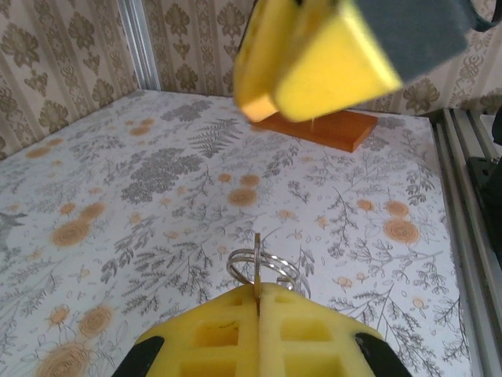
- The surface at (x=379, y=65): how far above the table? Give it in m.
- Approximately 0.233 meters
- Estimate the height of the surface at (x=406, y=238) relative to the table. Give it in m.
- Approximately 0.000 meters
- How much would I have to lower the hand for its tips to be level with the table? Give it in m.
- Approximately 0.176 meters
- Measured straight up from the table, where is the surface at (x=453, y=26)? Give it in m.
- Approximately 0.240 meters
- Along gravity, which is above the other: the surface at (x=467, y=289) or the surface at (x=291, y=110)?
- The surface at (x=291, y=110)
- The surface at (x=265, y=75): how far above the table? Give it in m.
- Approximately 0.217 meters
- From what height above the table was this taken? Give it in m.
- Approximately 0.259 meters
